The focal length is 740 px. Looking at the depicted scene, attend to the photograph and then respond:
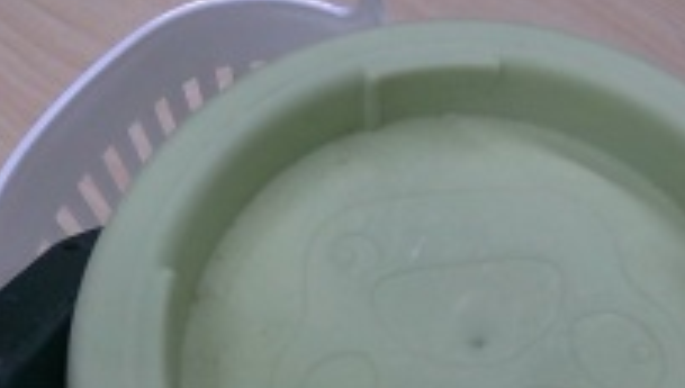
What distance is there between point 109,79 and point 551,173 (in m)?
0.10

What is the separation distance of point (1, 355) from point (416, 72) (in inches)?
1.91

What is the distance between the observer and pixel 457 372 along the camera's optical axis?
2.77 inches

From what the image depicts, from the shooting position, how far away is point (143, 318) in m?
0.07

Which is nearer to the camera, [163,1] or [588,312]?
[588,312]

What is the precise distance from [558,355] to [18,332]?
0.05 m

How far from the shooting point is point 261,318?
0.242 ft

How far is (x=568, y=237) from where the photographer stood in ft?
0.25

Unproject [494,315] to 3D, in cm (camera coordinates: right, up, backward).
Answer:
(1.5, -1.2, -7.3)

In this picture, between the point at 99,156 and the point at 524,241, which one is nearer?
the point at 524,241

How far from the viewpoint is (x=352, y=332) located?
0.07 meters

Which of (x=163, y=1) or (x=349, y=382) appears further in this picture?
(x=163, y=1)

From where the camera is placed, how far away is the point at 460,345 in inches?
2.82

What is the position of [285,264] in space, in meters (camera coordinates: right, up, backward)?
(-0.006, -0.007, -0.077)

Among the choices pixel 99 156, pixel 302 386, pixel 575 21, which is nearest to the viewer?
pixel 302 386

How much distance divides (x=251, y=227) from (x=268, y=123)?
11mm

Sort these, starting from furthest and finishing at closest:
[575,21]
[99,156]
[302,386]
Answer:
[575,21] → [99,156] → [302,386]

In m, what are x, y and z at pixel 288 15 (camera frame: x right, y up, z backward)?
(-0.011, 0.038, -0.156)

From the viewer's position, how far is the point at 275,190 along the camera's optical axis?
3.16 inches

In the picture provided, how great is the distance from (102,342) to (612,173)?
5.5 centimetres

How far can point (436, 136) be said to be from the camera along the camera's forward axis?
0.272ft

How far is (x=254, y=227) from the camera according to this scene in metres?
0.08
